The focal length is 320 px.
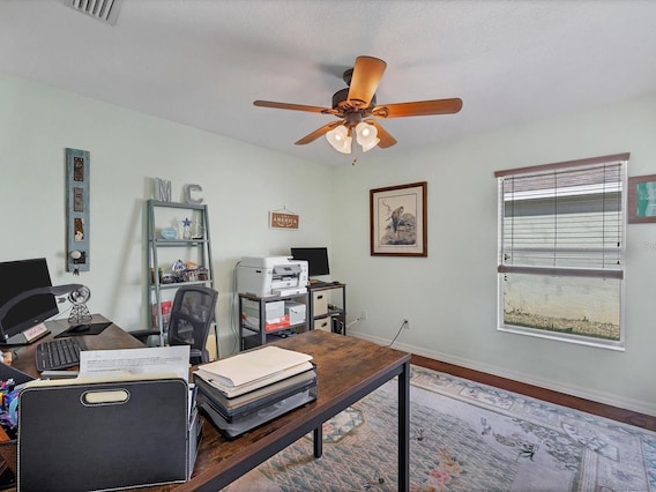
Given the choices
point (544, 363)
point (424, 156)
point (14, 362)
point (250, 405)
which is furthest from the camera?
point (424, 156)

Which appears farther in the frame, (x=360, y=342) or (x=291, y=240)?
(x=291, y=240)

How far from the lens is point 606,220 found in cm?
263

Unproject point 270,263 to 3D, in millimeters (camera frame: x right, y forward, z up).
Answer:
(-563, 3079, -174)

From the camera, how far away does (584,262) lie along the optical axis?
2722 mm

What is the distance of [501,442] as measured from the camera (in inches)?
82.5

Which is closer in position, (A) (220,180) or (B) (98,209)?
(B) (98,209)

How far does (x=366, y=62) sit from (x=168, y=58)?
3.89 ft

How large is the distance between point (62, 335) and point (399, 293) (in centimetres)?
311

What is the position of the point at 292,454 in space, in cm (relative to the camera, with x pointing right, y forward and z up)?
(-22, 194, -127)

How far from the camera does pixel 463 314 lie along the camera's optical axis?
130 inches

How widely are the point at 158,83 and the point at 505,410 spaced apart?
11.3ft

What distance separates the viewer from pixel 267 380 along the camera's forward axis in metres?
0.91

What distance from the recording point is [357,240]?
166 inches

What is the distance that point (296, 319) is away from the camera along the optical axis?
133 inches

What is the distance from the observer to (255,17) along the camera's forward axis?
1.51 meters

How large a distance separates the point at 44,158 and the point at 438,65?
2676 millimetres

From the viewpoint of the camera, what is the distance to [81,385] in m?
0.58

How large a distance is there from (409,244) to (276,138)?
188 cm

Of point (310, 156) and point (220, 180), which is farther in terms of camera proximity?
point (310, 156)

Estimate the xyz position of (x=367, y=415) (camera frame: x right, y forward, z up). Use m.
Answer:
(0.29, 2.38, -1.25)

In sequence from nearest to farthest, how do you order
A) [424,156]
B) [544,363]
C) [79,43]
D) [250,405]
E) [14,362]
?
1. [250,405]
2. [14,362]
3. [79,43]
4. [544,363]
5. [424,156]

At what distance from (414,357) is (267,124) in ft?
9.32
